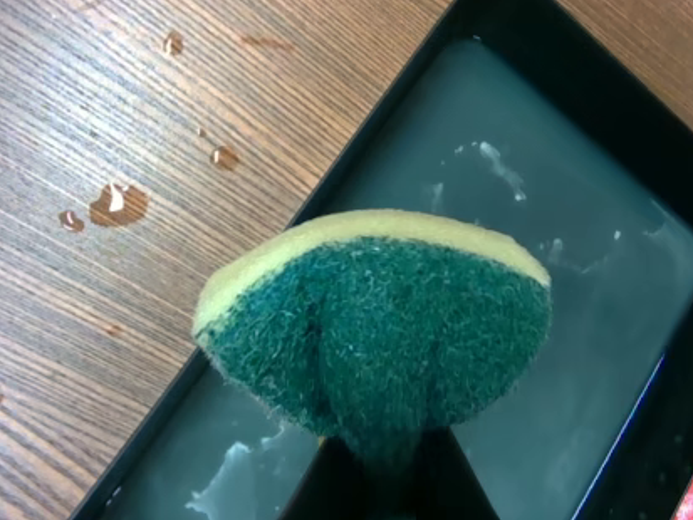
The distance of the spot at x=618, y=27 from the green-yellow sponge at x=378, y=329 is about 0.24 m.
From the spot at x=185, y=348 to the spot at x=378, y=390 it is 0.14 m.
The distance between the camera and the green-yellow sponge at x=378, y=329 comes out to 0.08 m.
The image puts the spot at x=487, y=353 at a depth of 0.09 m.
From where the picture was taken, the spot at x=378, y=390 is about 0.08 m away.
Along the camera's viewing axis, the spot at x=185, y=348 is 0.21 m out.
